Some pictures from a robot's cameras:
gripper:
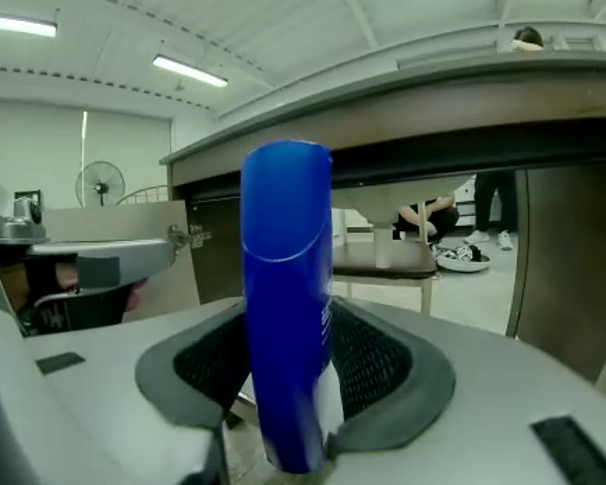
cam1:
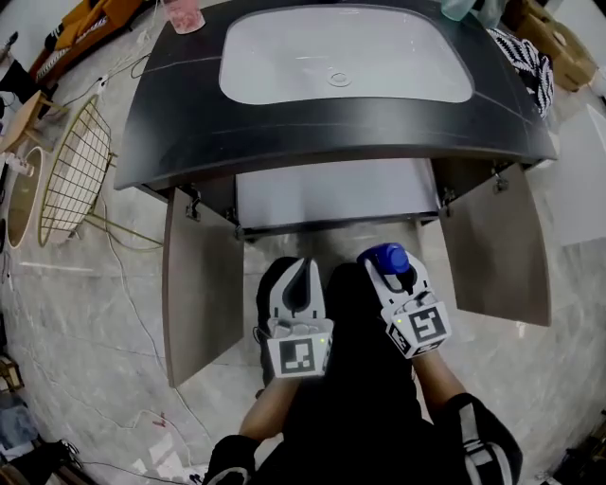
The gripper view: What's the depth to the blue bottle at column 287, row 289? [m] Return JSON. {"result_m": 0.08}
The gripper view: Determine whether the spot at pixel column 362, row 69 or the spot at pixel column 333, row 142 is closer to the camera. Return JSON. {"result": "spot at pixel column 333, row 142"}
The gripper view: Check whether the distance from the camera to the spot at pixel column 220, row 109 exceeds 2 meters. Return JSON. {"result": true}
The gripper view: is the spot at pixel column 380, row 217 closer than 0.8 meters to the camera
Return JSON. {"result": true}
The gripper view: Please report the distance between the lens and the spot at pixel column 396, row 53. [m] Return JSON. {"result_m": 2.06}
